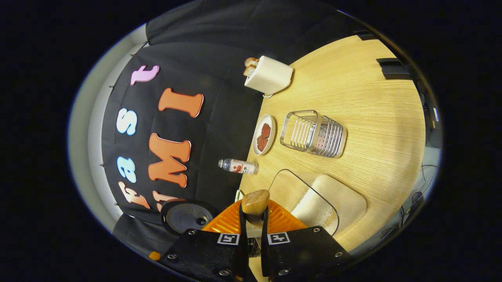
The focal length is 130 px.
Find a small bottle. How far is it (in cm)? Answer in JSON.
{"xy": [238, 166], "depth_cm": 53.3}
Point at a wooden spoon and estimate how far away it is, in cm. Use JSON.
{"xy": [255, 202], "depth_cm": 10.6}
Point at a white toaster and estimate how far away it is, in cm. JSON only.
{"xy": [268, 75], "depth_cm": 38.3}
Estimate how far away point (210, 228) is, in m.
0.07
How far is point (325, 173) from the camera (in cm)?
23.5
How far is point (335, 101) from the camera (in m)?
0.23
